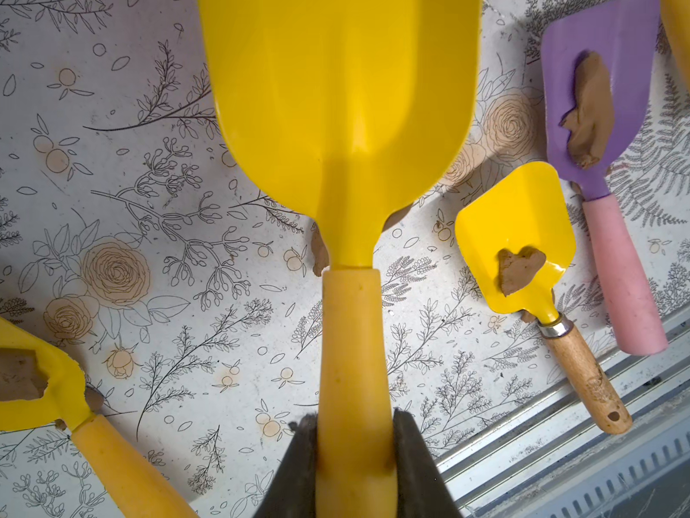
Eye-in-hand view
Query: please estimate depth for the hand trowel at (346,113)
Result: 0.085 meters
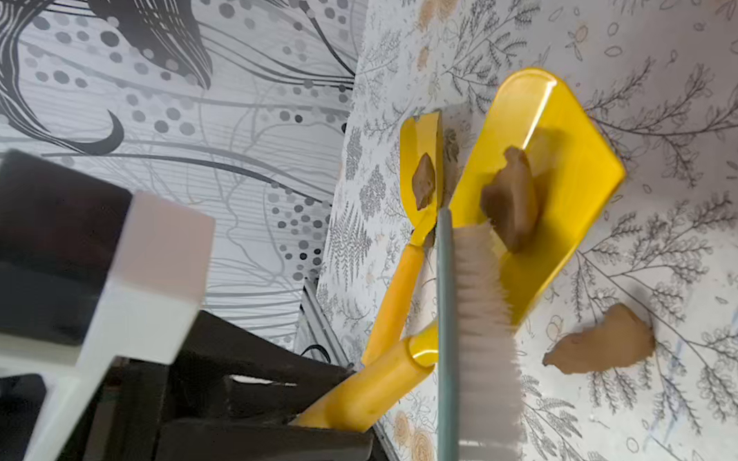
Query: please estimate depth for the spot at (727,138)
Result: 0.167 meters
